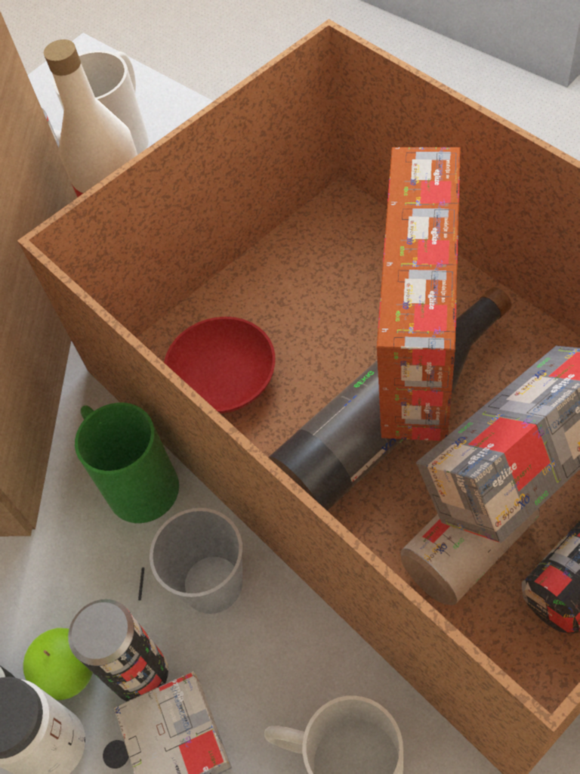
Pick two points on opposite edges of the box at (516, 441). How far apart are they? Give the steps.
Real size ≈ 9.6 cm
Edges: (485, 404), (556, 490)
Apparent size = √((556 − 485)² + (490 − 404)²) = 112 px
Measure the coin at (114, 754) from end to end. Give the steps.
Real size ≈ 2.2 cm
Edges: (110, 742), (119, 767)
Apparent size = √((119 − 110)² + (767 − 742)²) = 27 px
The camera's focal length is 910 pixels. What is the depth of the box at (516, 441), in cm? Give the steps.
Distance = focal length × real size ÷ apparent size = 910 × 9.6 ÷ 112 = 78.0 cm
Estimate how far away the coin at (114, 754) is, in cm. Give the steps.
Distance = focal length × real size ÷ apparent size = 910 × 2.2 ÷ 27 = 74.1 cm
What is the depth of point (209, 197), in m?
0.976
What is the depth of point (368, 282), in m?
1.039
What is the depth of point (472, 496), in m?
0.733
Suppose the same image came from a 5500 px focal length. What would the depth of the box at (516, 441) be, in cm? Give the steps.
Distance = focal length × real size ÷ apparent size = 5500 × 9.6 ÷ 112 = 471.4 cm
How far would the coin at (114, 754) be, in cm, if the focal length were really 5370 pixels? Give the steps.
Distance = focal length × real size ÷ apparent size = 5370 × 2.2 ÷ 27 = 437.6 cm
